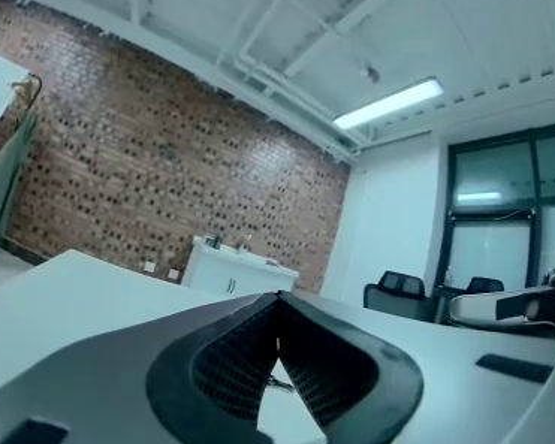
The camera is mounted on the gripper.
Q1. What's the camera's distance to pixel (319, 232)? Round it. Tell me briefly.
A1. 10 feet.

Q2. Determine whether pixel (259, 254) is positioned at a distance of less than 20 feet from the camera.
A2. yep

Q3. Along the viewing direction, how far away is pixel (87, 32)? Round it. Tell me briefly.
A3. Estimated at 5 feet.

Q4. How far does the camera sit from pixel (371, 135)? Round it. Tell me briefly.
A4. Maybe 9 feet.

Q5. How far away from the viewer does pixel (371, 233) sit? Round it. Tell me briefly.
A5. 9 feet, roughly.

